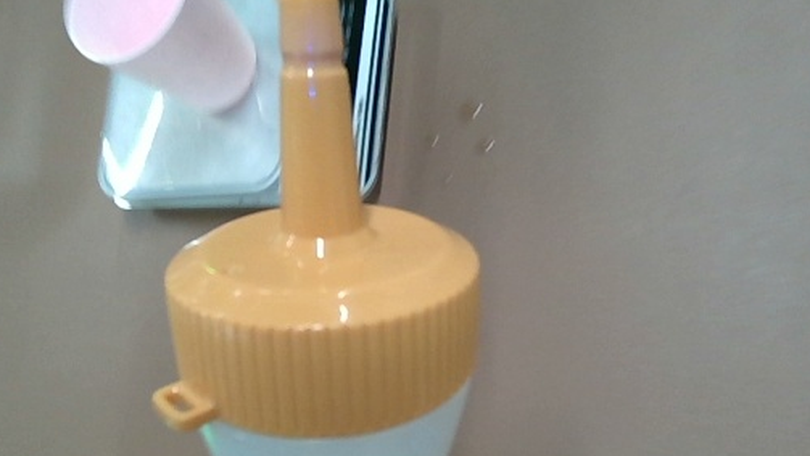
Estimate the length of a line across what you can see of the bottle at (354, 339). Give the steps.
True size ≈ 4.7 cm
Edges: (171, 323), (476, 351)
Apparent size = sqrt((476 - 171)^2 + (351 - 323)^2) = 306 px
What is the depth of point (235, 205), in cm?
39.7
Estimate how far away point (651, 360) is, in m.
0.317
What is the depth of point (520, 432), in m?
0.334
